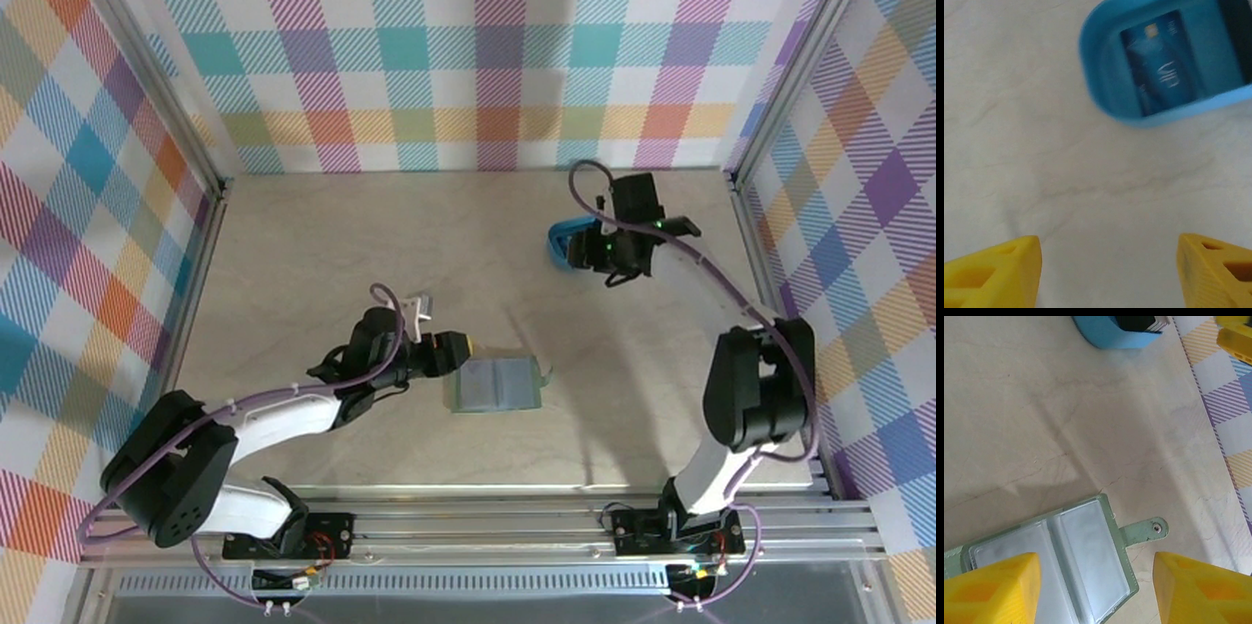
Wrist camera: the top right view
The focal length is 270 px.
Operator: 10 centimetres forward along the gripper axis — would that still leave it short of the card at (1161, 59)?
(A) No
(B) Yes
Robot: (B)
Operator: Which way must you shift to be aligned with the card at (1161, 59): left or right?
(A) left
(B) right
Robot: (B)
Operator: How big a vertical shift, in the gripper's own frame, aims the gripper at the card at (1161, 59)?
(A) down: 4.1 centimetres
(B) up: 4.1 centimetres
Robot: (B)
